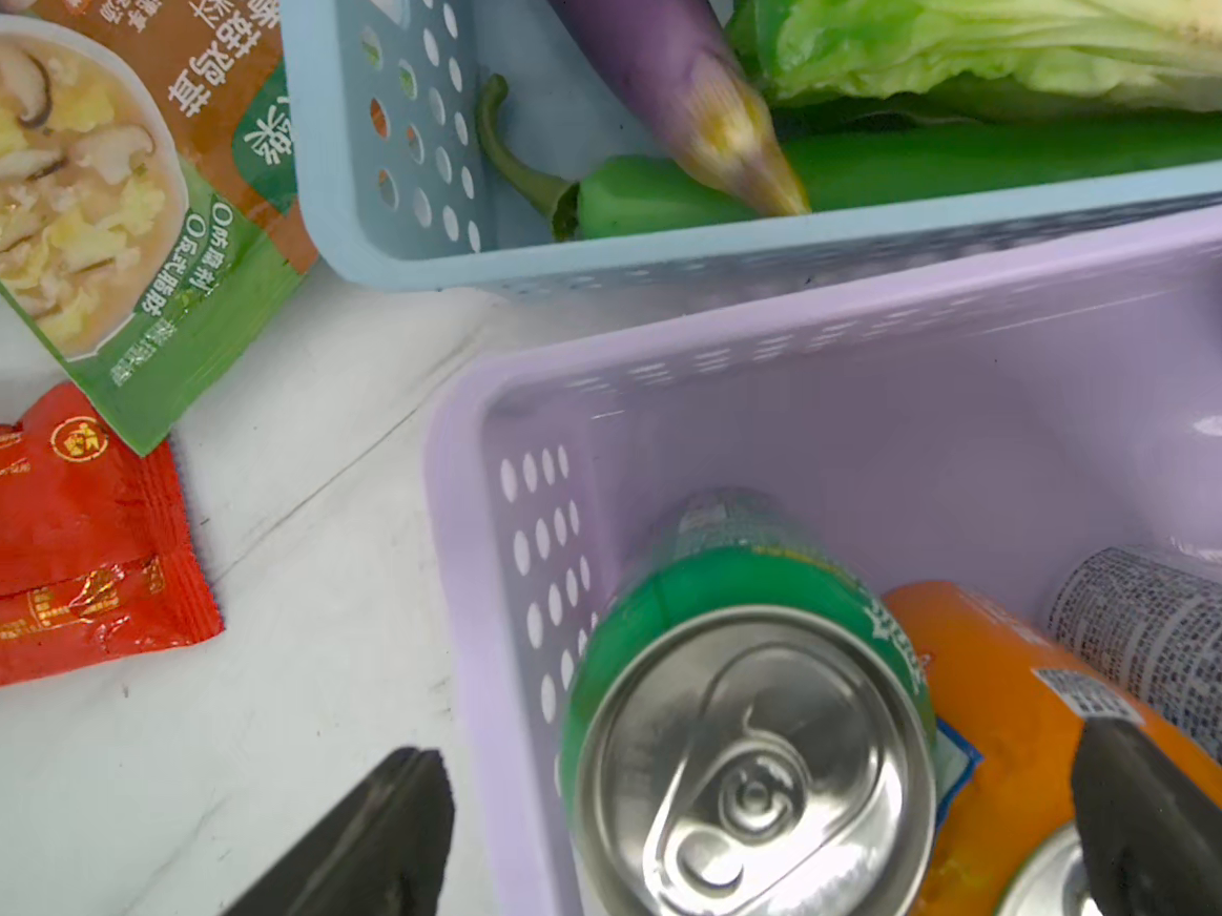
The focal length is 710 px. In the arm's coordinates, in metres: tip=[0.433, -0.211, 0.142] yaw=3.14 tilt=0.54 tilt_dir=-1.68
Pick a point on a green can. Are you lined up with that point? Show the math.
Green can: at (745, 746)
Spot straight below the gripper: (708, 742)
Gap right in the image ≈ 0.005 m
Gap up in the image ≈ -0.001 m
Image right, in the arm's axes = (cos(yaw), sin(yaw)) = (cos(3.14), sin(3.14)) = (-1.000, 0.002)
Image up, in the arm's axes = (-sin(yaw), cos(yaw)) = (-0.002, -1.000)
Move = gap right * image right + gap up * image up = 0.005 * (-1.000, 0.002) + (-0.001) * (-0.002, -1.000) = (-0.005, 0.001) m
Target = tip + move = (0.433, -0.211) + (-0.005, 0.001) = (0.428, -0.210) m
Distance to move = sqrt((-0.005)^2 + 0.001^2) = 0.005 m
Lined up (within 0.02 m)? 0.005 < 0.02, so yes
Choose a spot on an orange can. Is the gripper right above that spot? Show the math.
Orange can: at (1018, 693)
Spot straight below the gripper: (708, 742)
Gap right in the image ≈ 0.060 m
Gap up in the image ≈ -0.005 m (measured parallel to the ground, though from here the point appears above the landing spot)
Image right, in the arm's axes = (cos(yaw), sin(yaw)) = (cos(3.14), sin(3.14)) = (-1.000, 0.002)
Image up, in the arm's axes = (-sin(yaw), cos(yaw)) = (-0.002, -1.000)
Move = gap right * image right + gap up * image up = 0.060 * (-1.000, 0.002) + (-0.005) * (-0.002, -1.000) = (-0.060, 0.005) m
Target = tip + move = (0.433, -0.211) + (-0.060, 0.005) = (0.373, -0.206) m
Distance to move = sqrt((-0.060)^2 + 0.005^2) = 0.060 m
Lined up (within 0.02 m)? 0.060 >= 0.02, so no
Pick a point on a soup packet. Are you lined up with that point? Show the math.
Soup packet: at (59, 59)
Spot straight below the gripper: (708, 742)
Gap right in the image ≈ -0.179 m
Gap up in the image ≈ 0.141 m
Image right, in the arm's axes = (cos(yaw), sin(yaw)) = (cos(3.14), sin(3.14)) = (-1.000, 0.002)
Image up, in the arm's axes = (-sin(yaw), cos(yaw)) = (-0.002, -1.000)
Move = gap right * image right + gap up * image up = -0.179 * (-1.000, 0.002) + 0.141 * (-0.002, -1.000) = (0.179, -0.141) m
Target = tip + move = (0.433, -0.211) + (0.179, -0.141) = (0.612, -0.352) m
Distance to move = sqrt(0.179^2 + (-0.141)^2) = 0.228 m
Lined up (within 0.02 m)? 0.228 >= 0.02, so no
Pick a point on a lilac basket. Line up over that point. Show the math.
Lilac basket: at (997, 413)
Spot straight below the gripper: (708, 742)
Gap right in the image ≈ 0.094 m
Gap up in the image ≈ 0.045 m
Image right, in the arm's axes = (cos(yaw), sin(yaw)) = (cos(3.14), sin(3.14)) = (-1.000, 0.002)
Image up, in the arm's axes = (-sin(yaw), cos(yaw)) = (-0.002, -1.000)
Move = gap right * image right + gap up * image up = 0.094 * (-1.000, 0.002) + 0.045 * (-0.002, -1.000) = (-0.094, -0.045) m
Target = tip + move = (0.433, -0.211) + (-0.094, -0.045) = (0.339, -0.256) m
Distance to move = sqrt((-0.094)^2 + (-0.045)^2) = 0.104 m
Lined up to begin with (within 0.02 m)? 0.104 >= 0.02, so no
